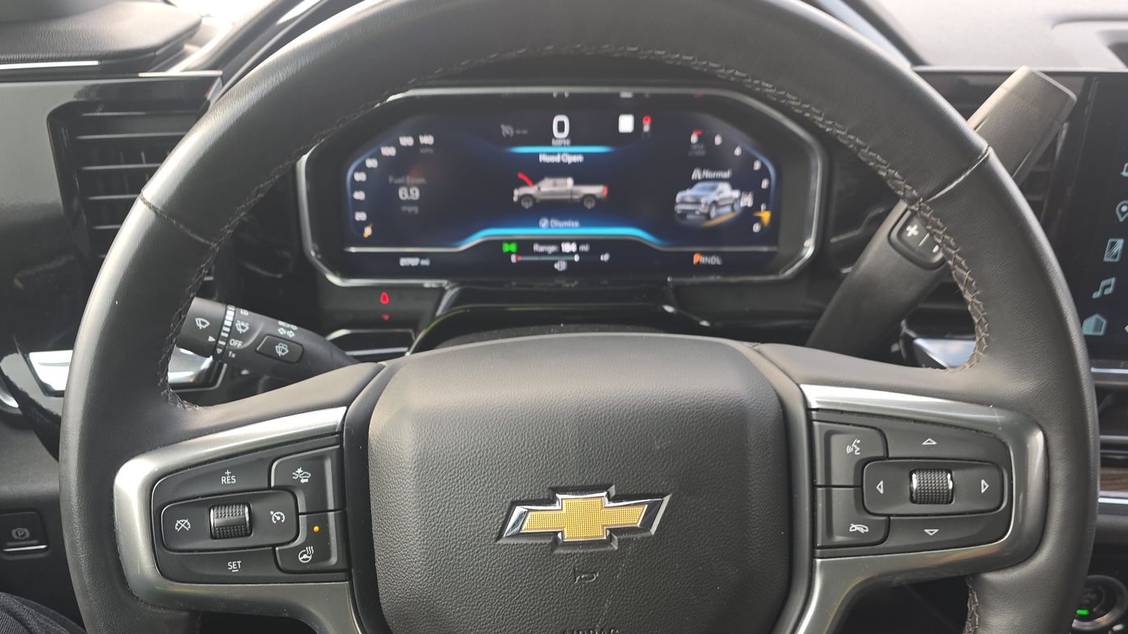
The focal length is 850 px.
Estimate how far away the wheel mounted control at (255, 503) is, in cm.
33.7
